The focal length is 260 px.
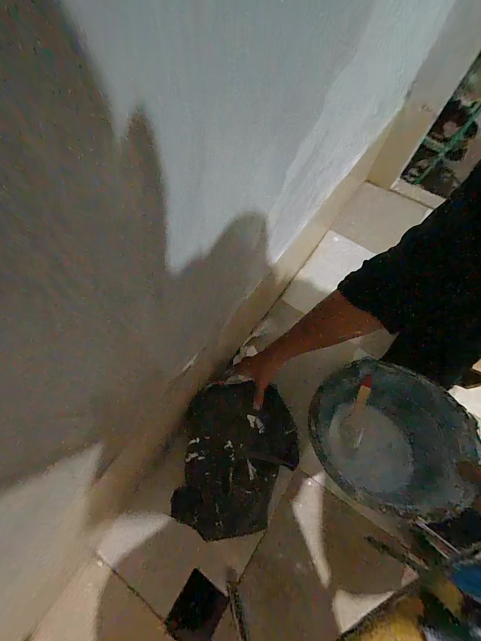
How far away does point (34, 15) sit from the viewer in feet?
0.769

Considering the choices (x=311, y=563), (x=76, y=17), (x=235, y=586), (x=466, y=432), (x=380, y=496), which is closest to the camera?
(x=76, y=17)

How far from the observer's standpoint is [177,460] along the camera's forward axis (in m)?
0.592

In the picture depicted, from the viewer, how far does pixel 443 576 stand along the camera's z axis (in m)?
0.301

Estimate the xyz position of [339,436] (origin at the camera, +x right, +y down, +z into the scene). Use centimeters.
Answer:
(20.9, 24.5, 55.1)

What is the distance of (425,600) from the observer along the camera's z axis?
11.46 inches

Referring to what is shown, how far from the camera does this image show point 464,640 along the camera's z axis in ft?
0.869

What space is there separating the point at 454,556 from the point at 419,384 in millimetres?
256

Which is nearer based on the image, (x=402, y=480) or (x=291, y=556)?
(x=402, y=480)

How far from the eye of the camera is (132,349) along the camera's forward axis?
1.935ft

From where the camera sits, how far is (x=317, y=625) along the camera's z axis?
0.527m

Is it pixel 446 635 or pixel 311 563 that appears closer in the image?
pixel 446 635

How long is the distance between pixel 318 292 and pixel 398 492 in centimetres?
63.8

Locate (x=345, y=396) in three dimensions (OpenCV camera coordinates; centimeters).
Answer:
(22.5, 16.3, 56.0)

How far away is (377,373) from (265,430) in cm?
26.9

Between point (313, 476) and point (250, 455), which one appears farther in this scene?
point (313, 476)

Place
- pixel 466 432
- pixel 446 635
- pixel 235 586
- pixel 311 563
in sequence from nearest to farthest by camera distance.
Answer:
pixel 446 635, pixel 466 432, pixel 235 586, pixel 311 563

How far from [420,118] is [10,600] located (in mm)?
1876

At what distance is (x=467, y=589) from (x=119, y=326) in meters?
0.641

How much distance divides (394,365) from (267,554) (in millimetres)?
538

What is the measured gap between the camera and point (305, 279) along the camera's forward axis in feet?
3.167

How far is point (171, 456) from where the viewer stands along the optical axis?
0.596m

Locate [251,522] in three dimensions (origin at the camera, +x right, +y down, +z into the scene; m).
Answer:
(0.023, 0.418, 0.541)
